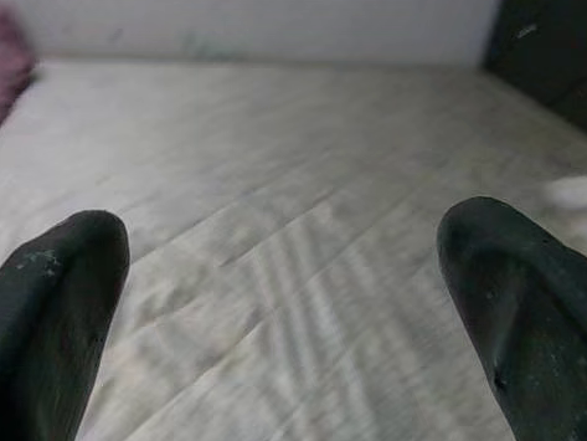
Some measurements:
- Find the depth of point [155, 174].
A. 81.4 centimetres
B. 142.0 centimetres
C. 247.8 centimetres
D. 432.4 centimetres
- A.
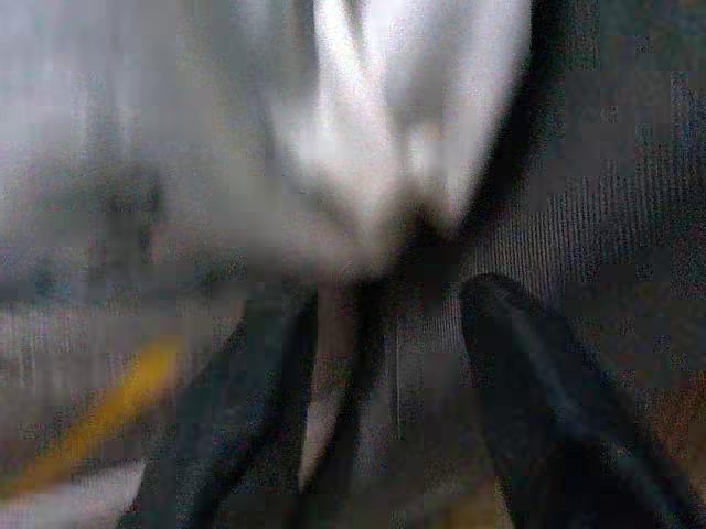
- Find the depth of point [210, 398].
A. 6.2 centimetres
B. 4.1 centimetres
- A.
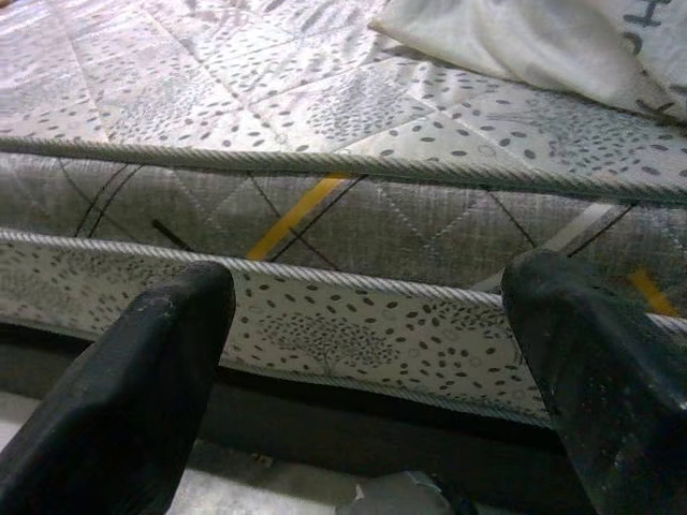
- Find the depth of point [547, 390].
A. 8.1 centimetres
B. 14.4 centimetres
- A.
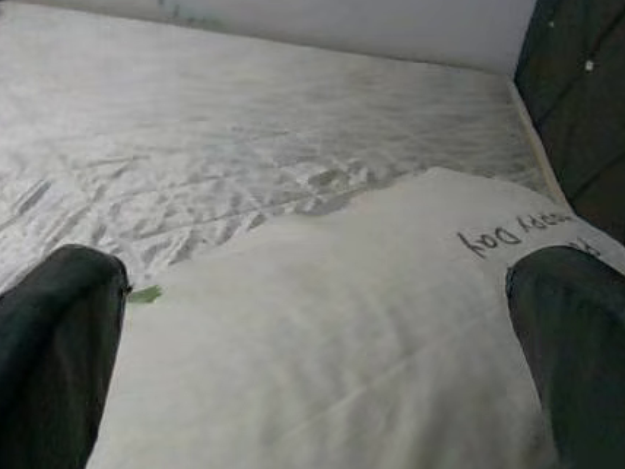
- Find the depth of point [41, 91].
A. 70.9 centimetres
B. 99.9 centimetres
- B.
